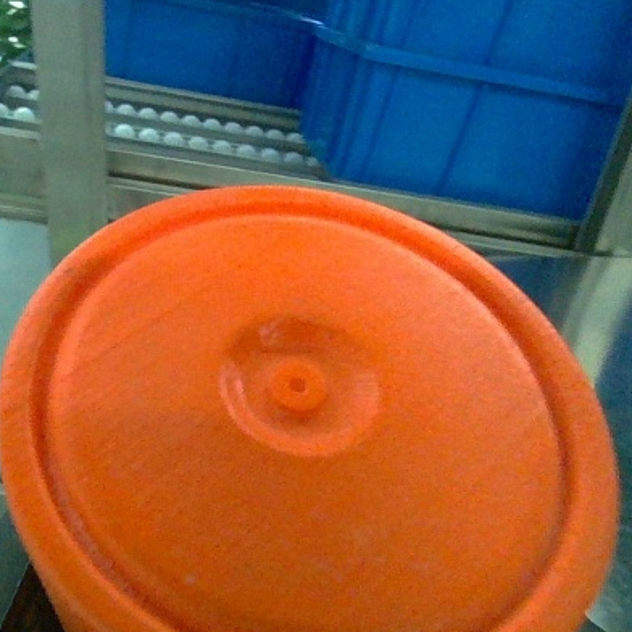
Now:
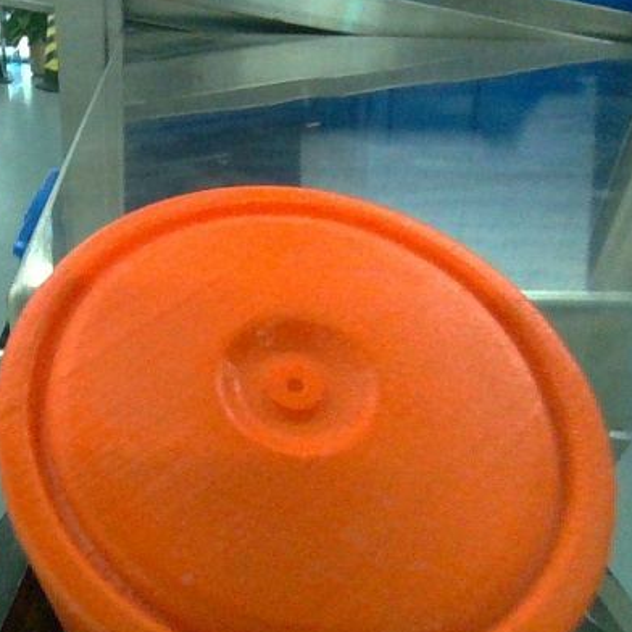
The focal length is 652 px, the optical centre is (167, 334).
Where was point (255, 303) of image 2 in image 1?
moved
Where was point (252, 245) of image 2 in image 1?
moved
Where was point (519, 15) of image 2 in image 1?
[455, 223]
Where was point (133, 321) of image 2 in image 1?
moved
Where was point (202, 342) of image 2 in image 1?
moved
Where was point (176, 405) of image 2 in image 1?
moved
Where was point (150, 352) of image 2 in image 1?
moved
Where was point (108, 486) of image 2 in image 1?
moved
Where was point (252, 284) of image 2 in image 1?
moved
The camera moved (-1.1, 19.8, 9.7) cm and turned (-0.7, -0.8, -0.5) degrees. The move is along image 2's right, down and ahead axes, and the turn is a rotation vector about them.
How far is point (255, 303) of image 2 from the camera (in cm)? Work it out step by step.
In image 1: it moved, so can't triangulate
Estimated depth ≈ 6.1 cm
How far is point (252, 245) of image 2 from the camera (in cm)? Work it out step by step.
In image 1: it moved, so can't triangulate
Estimated depth ≈ 6.3 cm
